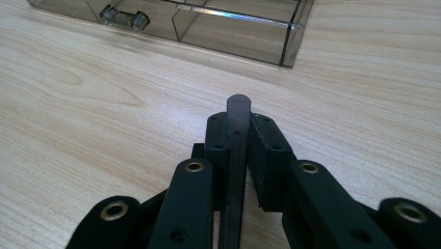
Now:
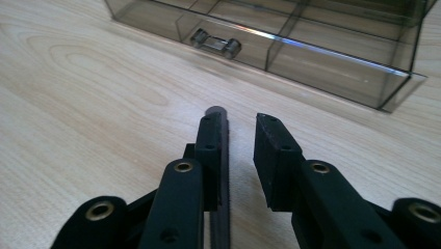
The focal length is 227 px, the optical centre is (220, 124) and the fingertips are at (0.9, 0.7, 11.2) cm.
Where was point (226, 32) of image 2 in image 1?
[135, 6]
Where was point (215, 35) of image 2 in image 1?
[123, 10]
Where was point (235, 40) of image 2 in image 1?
[141, 13]
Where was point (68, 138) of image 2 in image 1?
out of view
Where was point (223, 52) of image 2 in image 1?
[131, 26]
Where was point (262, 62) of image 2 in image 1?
[173, 33]
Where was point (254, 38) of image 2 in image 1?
[161, 9]
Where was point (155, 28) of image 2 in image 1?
[74, 11]
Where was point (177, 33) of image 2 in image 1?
[93, 14]
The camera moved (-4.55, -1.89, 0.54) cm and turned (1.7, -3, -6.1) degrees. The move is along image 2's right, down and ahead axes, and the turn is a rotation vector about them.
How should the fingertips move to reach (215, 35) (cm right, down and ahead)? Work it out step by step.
Same point in image 1: (123, 10)
Lens distortion: small
Corrected for the turn = (123, 10) rotated by (-1.7, 3, 6.1) degrees = (150, 12)
Parallax in x = 150 - 215 = -65 px
Pixels from centre = 150 - 220 = -70 px
Depth = (focal length * move right - pixels from centre * move ahead) / parallax = (227 * (-4.55) - (-70) * 0.54) / (-65) = (-1032.85 - (-37.8)) / (-65) = -995.05 / (-65) = 15.3 cm
Right of the camera = (x - centre x) * depth / focal length = (215 - 220) * 15.3 / 227 = -0.3 cm
Down from the camera = (y - centre y) * depth / focal length = (35 - 124) * 15.3 / 227 = -6.0 cm
From the fingertips = (right, down, depth) - fingertips = (-0.3, -6.0, 15.3) - (0.9, 0.7, 11.2) = (-1.2, -6.7, 4.1) cm
If I closed now, would that point be between the fingertips? no
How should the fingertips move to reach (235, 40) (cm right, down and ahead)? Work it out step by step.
Same point in image 1: (141, 13)
Lens distortion: small
Corrected for the turn = (141, 13) rotated by (-1.7, 3, 6.1) degrees = (167, 16)
Parallax in x = 167 - 235 = -68 px
Pixels from centre = 167 - 220 = -53 px
Depth = (focal length * move right - pixels from centre * move ahead) / parallax = (227 * (-4.55) - (-53) * 0.54) / (-68) = (-1032.85 - (-28.62)) / (-68) = -1004.23 / (-68) = 14.8 cm
Right of the camera = (x - centre x) * depth / focal length = (235 - 220) * 14.8 / 227 = 1.0 cm
Down from the camera = (y - centre y) * depth / focal length = (40 - 124) * 14.8 / 227 = -5.5 cm
From the fingertips = (right, down, depth) - fingertips = (1.0, -5.5, 14.8) - (0.9, 0.7, 11.2) = (0.1, -6.2, 3.6) cm
If I closed now, would that point be between the fingertips? no
